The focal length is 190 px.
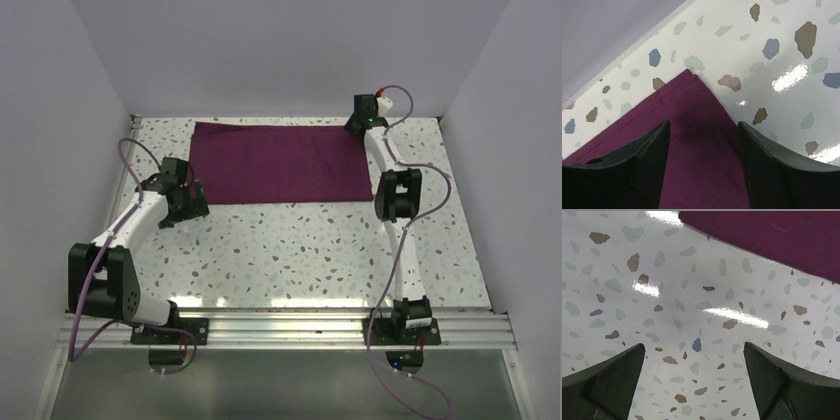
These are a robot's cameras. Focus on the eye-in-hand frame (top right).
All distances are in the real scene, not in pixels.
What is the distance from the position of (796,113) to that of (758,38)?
0.216 ft

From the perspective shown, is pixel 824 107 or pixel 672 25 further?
pixel 672 25

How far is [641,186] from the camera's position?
0.083 m

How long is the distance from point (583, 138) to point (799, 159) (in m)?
0.203

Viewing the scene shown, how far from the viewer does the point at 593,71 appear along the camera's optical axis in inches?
7.52

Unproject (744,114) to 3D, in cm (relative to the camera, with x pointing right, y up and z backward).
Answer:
(3.5, -0.8, -15.4)

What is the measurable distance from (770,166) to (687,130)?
0.325ft

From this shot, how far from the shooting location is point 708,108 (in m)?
0.160

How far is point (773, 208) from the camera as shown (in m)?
0.074

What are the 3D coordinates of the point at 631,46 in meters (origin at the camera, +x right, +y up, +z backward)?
(-0.065, 0.054, -0.178)

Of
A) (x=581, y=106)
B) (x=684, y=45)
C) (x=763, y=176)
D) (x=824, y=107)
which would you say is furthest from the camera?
(x=581, y=106)

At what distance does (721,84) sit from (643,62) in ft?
0.250

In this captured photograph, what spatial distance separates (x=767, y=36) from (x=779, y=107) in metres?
0.056

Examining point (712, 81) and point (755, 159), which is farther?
point (712, 81)

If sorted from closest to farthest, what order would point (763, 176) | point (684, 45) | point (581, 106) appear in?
1. point (763, 176)
2. point (684, 45)
3. point (581, 106)

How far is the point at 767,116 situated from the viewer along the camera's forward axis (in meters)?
0.150

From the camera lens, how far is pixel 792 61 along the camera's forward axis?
0.468ft

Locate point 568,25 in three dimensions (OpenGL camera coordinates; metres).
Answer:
(-0.093, 0.056, -0.134)

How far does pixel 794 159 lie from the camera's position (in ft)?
0.245

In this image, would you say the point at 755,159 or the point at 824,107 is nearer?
the point at 755,159

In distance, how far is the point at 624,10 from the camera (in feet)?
0.490

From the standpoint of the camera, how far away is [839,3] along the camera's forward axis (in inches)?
5.22

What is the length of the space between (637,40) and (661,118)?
0.248 feet
